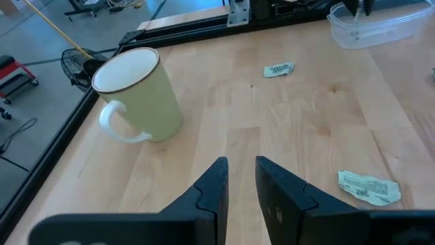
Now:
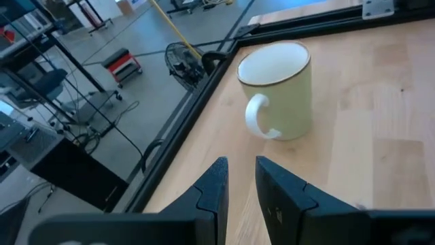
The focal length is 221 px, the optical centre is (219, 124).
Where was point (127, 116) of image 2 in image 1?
[21, 138]
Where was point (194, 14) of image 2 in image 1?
[98, 17]
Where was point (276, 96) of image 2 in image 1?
[131, 101]
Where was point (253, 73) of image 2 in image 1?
[106, 81]
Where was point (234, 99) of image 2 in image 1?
hidden
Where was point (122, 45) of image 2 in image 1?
[4, 52]
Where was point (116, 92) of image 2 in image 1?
[2, 109]
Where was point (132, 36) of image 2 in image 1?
[19, 41]
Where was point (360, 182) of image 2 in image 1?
hidden
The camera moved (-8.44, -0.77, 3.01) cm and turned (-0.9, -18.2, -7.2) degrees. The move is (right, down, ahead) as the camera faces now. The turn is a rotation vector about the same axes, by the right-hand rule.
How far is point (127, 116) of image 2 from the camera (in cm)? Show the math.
Match in image 1: (21, 138)
Lens distortion: small
Without the rotation = (21, 138) rotated by (0.9, 18.2, 7.2) degrees = (122, 116)
Disparity in x = 122 - 127 = -5 px, too small to triangulate
Estimated depth ~ 234.8 cm
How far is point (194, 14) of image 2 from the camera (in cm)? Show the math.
Match in image 1: (98, 17)
Lens distortion: small
Without the rotation = (98, 17) rotated by (0.9, 18.2, 7.2) degrees = (190, 15)
Disparity in x = 190 - 194 = -4 px, too small to triangulate
Estimated depth ~ 396.2 cm
